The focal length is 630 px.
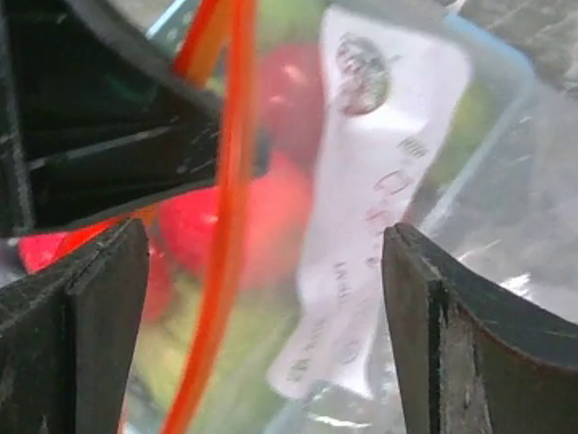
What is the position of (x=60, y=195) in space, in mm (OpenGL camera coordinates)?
(-64, 6, -176)

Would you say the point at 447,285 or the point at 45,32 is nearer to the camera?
the point at 447,285

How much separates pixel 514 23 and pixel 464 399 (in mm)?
412

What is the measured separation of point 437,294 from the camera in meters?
0.100

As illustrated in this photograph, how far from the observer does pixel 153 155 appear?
0.185 meters

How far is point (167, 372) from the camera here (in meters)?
0.337

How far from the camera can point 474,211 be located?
0.412 m

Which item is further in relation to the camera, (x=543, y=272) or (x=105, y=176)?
(x=543, y=272)

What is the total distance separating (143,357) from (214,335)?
0.601ft

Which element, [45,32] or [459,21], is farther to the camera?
[459,21]

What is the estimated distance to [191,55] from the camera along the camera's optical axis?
0.184 metres

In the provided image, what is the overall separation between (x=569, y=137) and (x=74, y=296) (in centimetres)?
38.7

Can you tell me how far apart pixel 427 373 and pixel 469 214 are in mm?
322

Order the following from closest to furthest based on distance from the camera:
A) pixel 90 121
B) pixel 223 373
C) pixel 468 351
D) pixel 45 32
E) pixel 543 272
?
pixel 468 351
pixel 45 32
pixel 90 121
pixel 223 373
pixel 543 272

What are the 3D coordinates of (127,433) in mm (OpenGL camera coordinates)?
(-82, -109, -331)

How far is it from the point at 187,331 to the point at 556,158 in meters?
0.260

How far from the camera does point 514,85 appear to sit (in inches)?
13.63

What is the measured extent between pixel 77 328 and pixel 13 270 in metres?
0.313

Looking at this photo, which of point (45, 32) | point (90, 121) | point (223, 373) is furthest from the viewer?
point (223, 373)

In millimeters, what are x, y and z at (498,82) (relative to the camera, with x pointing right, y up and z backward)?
(120, 77, -356)

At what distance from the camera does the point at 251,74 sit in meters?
0.168

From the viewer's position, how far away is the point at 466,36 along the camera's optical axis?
1.154 feet

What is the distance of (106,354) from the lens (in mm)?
120
